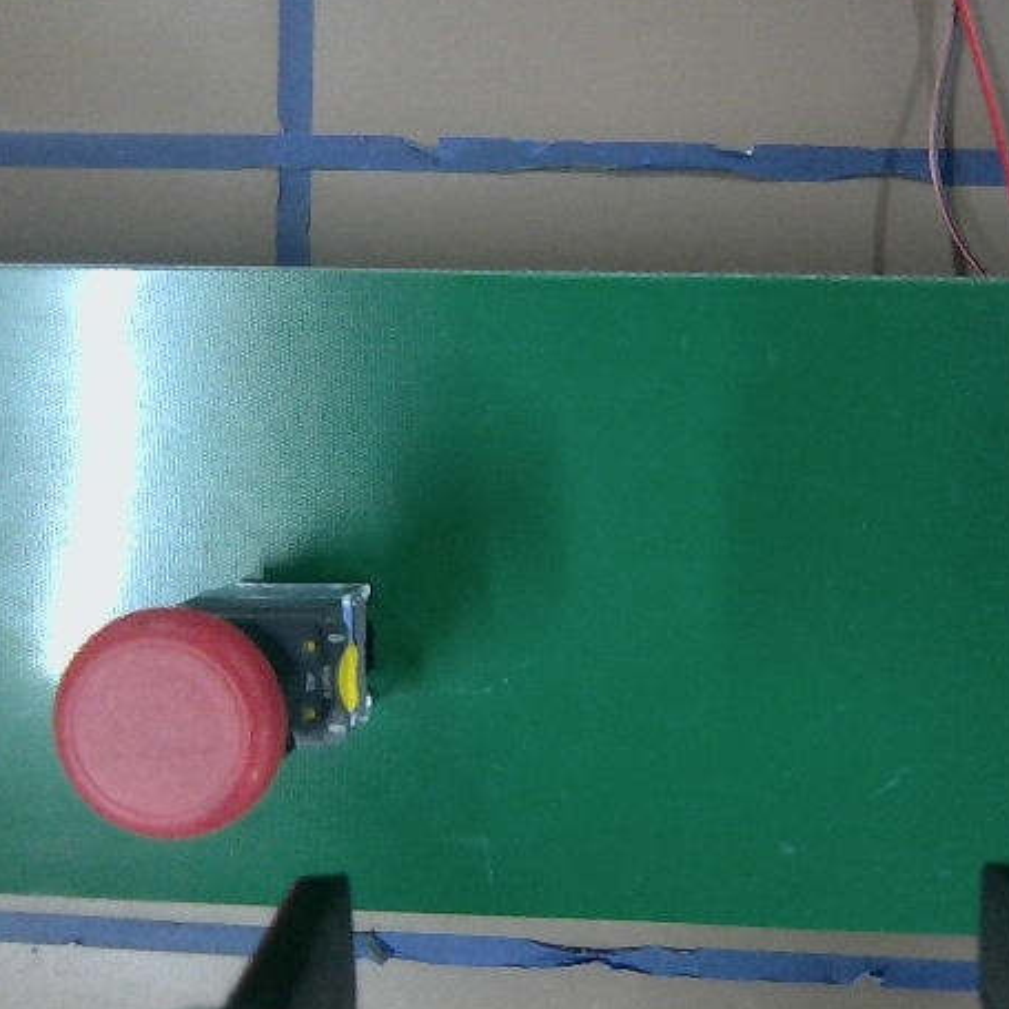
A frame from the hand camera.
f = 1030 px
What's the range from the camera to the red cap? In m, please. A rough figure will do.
0.18
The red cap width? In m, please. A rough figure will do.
0.04
